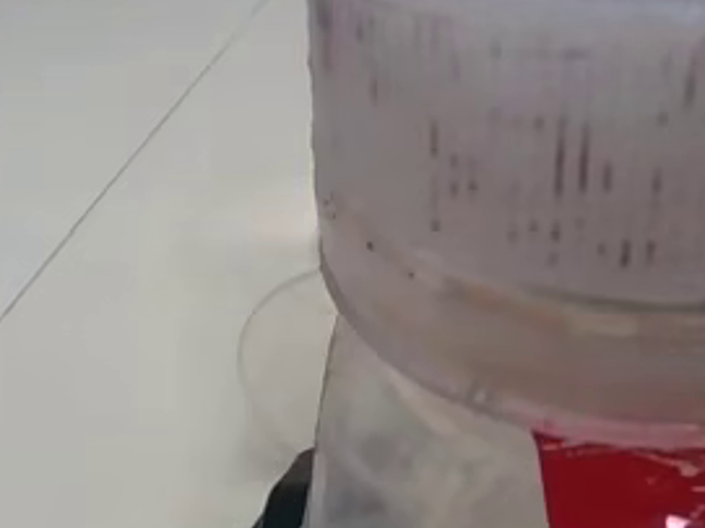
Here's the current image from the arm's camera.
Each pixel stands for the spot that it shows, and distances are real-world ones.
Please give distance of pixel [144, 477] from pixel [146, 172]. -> 18.4cm
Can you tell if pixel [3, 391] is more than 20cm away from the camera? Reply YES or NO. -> YES
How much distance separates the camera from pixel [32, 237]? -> 40.9cm
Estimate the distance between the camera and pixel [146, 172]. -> 44.4cm
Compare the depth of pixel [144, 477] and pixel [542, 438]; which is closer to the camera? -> Pixel [542, 438]
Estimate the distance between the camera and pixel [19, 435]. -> 31.1cm
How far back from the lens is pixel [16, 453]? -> 30.4cm
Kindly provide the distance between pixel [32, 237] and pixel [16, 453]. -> 12.5cm
